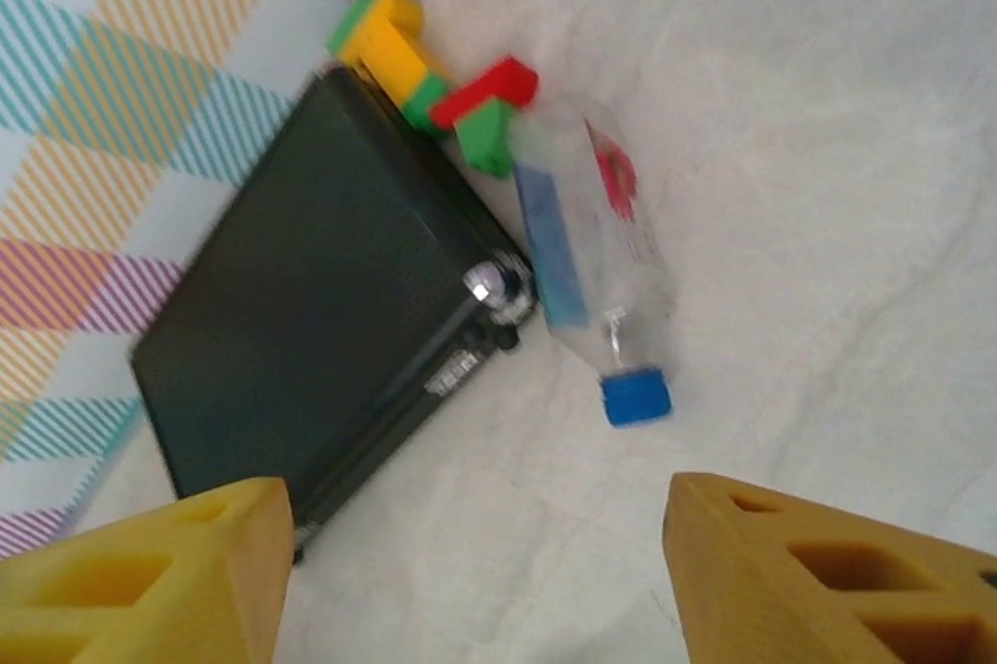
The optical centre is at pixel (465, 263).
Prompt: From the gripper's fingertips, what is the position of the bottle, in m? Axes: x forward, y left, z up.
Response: 0.211, -0.061, 0.029

